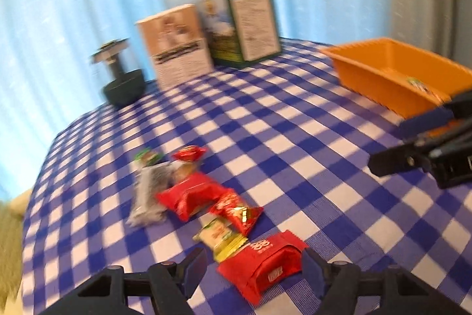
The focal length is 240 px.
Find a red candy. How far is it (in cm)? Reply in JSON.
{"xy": [189, 153], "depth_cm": 27.5}
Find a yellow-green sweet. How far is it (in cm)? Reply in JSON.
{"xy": [219, 236], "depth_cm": 20.7}
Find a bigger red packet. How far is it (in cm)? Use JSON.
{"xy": [193, 195], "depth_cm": 22.6}
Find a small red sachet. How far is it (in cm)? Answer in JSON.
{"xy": [236, 212], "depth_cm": 21.5}
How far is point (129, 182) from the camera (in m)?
0.301
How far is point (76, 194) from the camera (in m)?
0.308
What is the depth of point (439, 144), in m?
0.104
